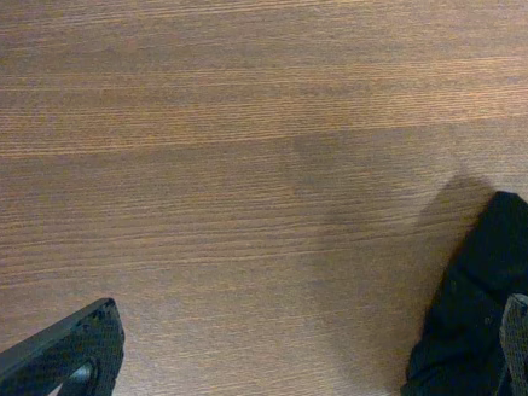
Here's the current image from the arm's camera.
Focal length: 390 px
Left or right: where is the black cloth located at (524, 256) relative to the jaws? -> right
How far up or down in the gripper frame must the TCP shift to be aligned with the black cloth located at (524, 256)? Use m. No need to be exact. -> down 0.12
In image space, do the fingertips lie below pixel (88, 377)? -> no
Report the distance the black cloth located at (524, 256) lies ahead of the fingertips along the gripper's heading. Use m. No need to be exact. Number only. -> 0.18
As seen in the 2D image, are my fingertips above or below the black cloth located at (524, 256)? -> below
